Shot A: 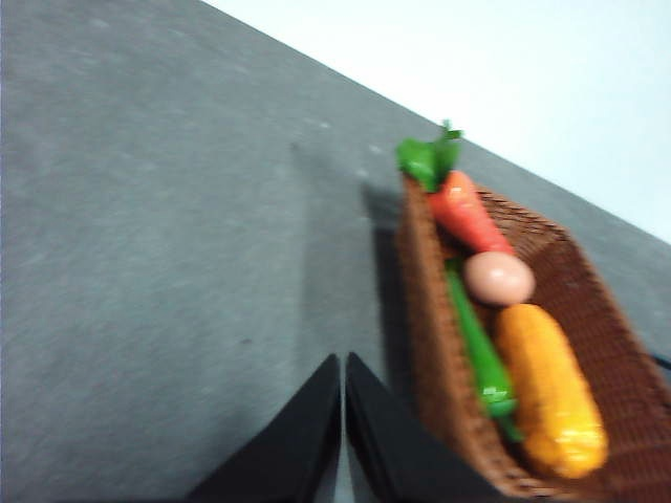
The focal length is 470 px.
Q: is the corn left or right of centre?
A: right
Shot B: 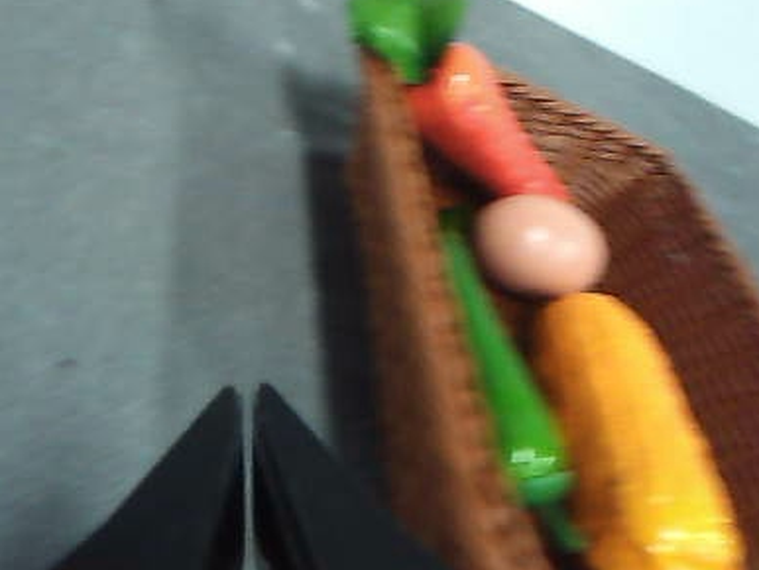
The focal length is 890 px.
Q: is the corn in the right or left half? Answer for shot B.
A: right
